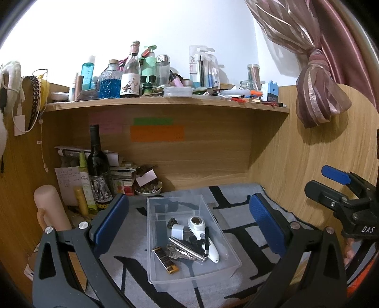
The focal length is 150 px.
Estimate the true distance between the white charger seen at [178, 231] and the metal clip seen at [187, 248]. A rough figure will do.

My estimate is 5 cm.

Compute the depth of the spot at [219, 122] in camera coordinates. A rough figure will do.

It's 58 cm away.

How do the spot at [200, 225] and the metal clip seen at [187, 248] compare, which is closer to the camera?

Looks like the metal clip seen at [187, 248].

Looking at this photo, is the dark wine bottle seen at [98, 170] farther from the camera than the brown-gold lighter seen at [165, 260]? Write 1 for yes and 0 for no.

1

